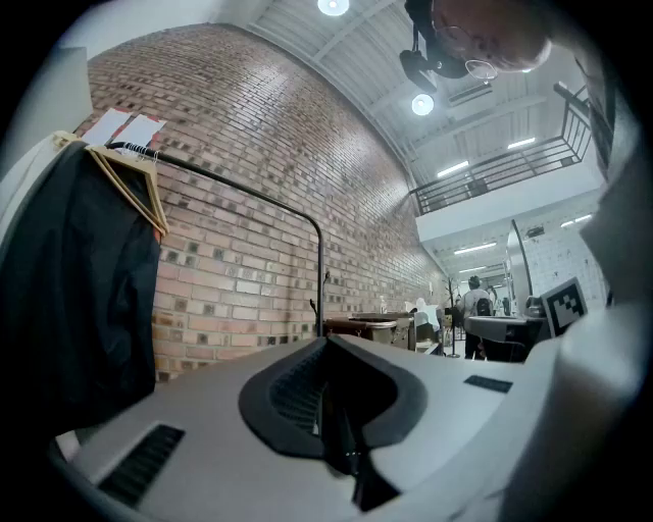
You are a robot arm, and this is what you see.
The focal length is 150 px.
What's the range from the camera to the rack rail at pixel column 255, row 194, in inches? 22.3 in
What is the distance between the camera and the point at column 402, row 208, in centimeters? 278.3 cm
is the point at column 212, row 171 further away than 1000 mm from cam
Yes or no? no
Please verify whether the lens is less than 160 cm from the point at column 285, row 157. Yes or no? yes
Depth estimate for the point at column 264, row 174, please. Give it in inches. 33.2 in
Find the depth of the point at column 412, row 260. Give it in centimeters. 253.6 cm
